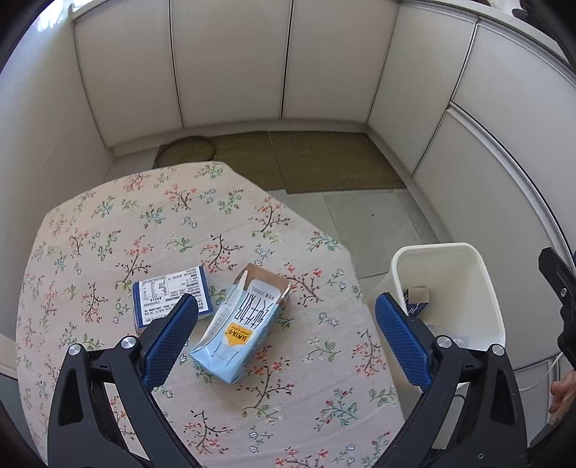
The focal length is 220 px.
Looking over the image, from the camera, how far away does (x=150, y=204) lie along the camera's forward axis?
0.29 meters

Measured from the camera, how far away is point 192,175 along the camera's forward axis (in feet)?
1.10

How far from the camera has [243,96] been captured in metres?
0.71

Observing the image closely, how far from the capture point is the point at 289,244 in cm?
29.0

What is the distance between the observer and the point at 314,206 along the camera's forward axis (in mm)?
678

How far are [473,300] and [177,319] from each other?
464 millimetres

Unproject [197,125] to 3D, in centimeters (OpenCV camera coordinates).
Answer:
(-36.4, -44.2, 76.3)

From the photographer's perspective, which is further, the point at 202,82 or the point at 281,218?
the point at 202,82

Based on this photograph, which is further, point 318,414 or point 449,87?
point 449,87

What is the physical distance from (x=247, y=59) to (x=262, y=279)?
75.7 centimetres

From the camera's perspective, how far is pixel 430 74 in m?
0.45

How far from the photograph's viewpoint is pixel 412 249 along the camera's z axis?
0.952ft

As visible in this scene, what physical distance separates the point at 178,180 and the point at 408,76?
80.2 cm

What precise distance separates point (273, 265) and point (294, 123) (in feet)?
2.64

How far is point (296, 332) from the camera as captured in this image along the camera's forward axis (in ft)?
0.73

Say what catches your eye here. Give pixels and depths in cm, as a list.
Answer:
- light blue drink carton [240,328]: 19.4 cm
- floral tablecloth [180,223]: 28.1 cm
- bin [450,288]: 36.2 cm

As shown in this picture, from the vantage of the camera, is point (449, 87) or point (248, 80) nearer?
point (449, 87)

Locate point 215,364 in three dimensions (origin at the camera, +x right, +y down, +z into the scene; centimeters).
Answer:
(-6.4, 11.5, 16.7)
